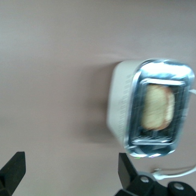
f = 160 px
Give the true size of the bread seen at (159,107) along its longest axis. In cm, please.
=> About 11.3cm.
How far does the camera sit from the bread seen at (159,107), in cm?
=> Looks like 38.1cm.
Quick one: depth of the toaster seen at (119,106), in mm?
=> Maybe 444mm.
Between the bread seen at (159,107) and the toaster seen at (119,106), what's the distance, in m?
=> About 0.103m apart.
